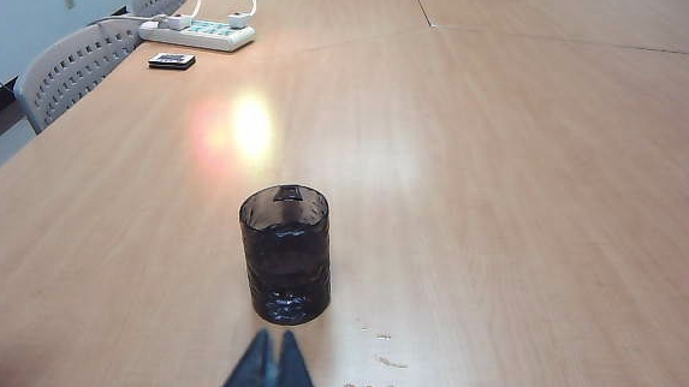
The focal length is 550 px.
Grasp planning: width of the cup at 286,254 (cm)? Digits only.

7.4

Please identify which of the cup at 286,254 and the white power strip at 196,30 is nearest the camera.

cup

How far is the white power strip at 196,30 located from the cup at 286,254 (cm)? Digits only.

91.9

